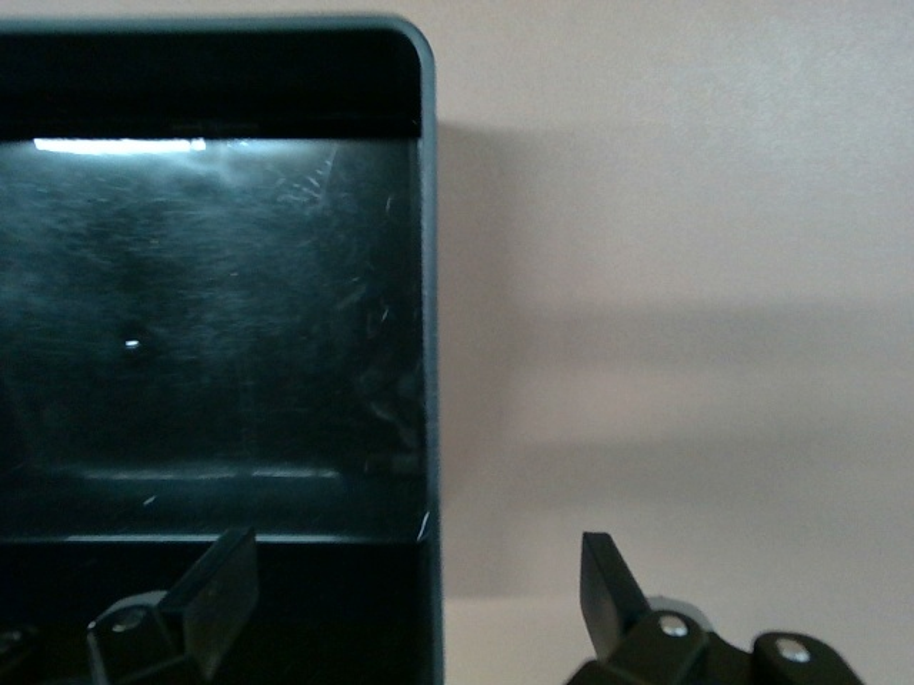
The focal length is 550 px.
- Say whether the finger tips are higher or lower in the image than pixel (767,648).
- Higher.
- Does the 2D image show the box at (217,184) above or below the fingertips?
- Above.
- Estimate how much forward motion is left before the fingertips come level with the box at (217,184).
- 0.115m.
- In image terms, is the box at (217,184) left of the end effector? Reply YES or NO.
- YES.
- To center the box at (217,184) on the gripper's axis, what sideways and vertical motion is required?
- Left 0.104m; up 0.124m.
